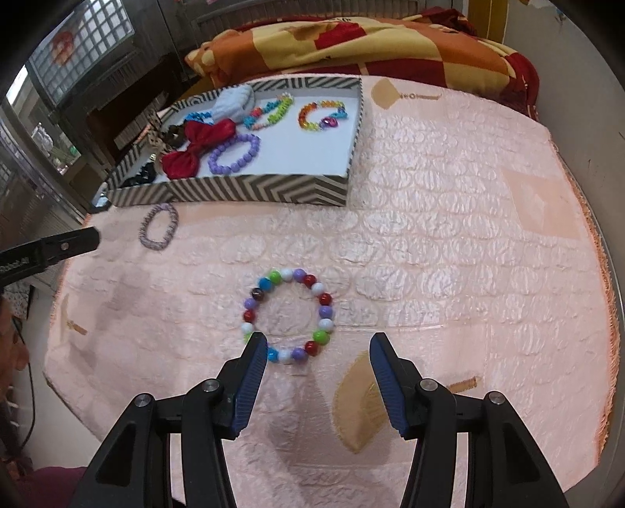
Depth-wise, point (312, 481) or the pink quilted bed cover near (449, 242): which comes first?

point (312, 481)

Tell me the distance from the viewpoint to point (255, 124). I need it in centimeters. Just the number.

25

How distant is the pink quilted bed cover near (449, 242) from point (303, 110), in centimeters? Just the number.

24

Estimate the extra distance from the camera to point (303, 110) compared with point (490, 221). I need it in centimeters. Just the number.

8

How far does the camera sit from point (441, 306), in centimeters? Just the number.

16

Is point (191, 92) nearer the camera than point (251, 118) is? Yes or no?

no

